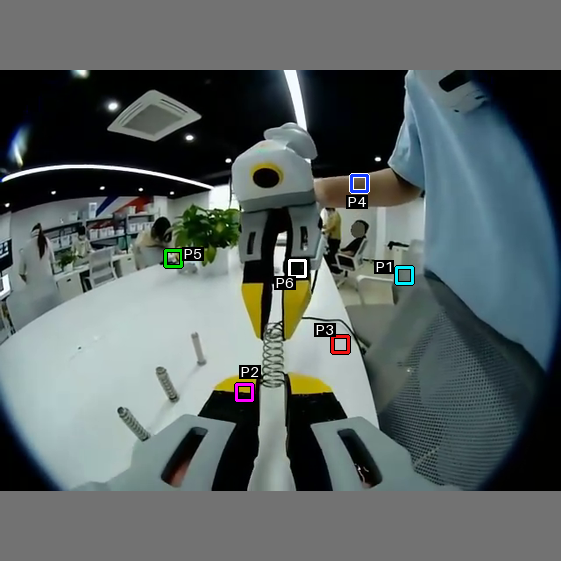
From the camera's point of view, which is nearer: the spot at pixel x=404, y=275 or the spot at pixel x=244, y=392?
the spot at pixel x=244, y=392

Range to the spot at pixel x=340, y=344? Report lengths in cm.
roughly 32.3 cm

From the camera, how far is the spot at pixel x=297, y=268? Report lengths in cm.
roughly 15.2 cm

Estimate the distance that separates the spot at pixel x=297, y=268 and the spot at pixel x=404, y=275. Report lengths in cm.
roughly 118.1 cm

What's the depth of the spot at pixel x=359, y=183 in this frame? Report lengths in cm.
roughly 24.8 cm

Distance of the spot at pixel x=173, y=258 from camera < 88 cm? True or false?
false

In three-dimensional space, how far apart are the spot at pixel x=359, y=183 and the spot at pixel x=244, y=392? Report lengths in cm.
roughly 32.0 cm

